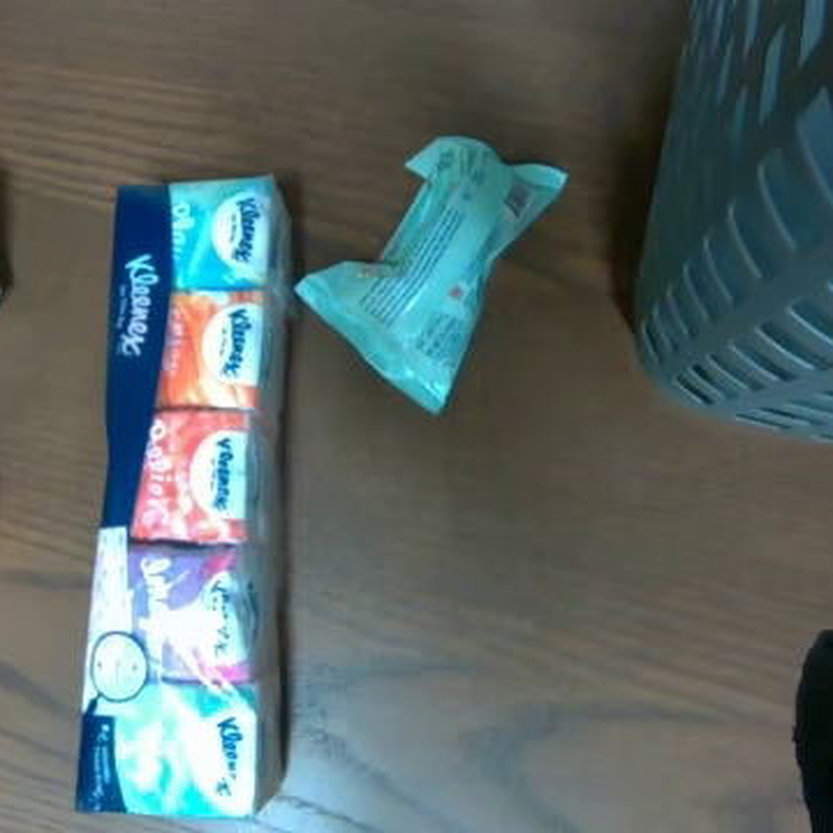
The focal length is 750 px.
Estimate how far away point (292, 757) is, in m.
0.340
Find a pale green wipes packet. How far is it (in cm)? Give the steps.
Position in the image: (399, 301)
Edge pixels: (363, 358), (480, 142)
Size in the image = √((480 - 363)² + (358 - 142)²) = 246 px
Actual size ≈ 11.1 cm
Distance = focal length · actual size / size in the image = 750 · 11.1 / 246 = 33.8 cm
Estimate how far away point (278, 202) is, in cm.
34.0
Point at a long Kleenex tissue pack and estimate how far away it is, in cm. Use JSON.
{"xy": [179, 741], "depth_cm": 29.1}
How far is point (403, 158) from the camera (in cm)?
38.7
